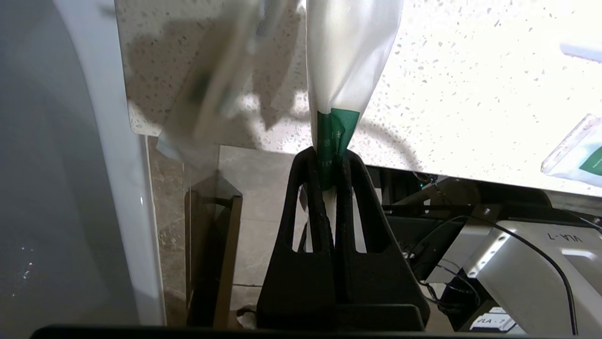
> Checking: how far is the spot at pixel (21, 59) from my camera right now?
77.0 cm
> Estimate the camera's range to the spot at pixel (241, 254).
161.5 cm
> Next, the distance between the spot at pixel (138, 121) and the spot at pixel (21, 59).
82.1 cm
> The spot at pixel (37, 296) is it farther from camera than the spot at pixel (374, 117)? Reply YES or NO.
YES
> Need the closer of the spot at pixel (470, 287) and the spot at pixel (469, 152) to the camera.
the spot at pixel (469, 152)
